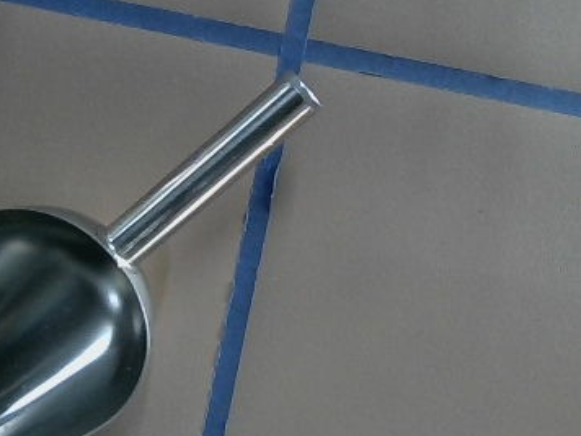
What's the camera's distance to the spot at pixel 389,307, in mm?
339
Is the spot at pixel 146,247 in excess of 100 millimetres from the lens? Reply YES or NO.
YES
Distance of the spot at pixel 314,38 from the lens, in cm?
32.8
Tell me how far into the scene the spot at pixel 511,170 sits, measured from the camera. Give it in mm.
339
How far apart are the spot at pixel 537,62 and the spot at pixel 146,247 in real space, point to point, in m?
0.187
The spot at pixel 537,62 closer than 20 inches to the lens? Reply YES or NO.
YES
